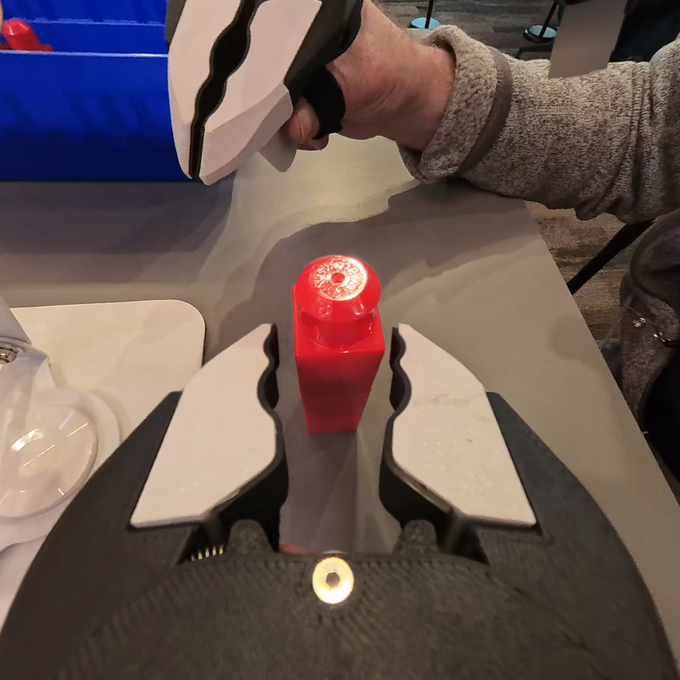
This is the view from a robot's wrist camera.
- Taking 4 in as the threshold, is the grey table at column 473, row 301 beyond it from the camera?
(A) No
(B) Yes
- B
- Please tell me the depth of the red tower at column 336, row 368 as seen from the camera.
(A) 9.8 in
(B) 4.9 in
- B
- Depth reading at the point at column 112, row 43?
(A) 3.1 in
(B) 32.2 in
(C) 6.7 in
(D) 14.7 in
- D
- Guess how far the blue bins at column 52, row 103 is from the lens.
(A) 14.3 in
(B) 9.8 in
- B
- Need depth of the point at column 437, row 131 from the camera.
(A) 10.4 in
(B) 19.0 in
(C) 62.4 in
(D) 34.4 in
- A
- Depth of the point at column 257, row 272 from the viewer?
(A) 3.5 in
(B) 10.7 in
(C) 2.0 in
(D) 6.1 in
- B
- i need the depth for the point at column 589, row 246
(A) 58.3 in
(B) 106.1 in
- A
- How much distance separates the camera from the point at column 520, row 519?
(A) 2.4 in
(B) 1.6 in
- A
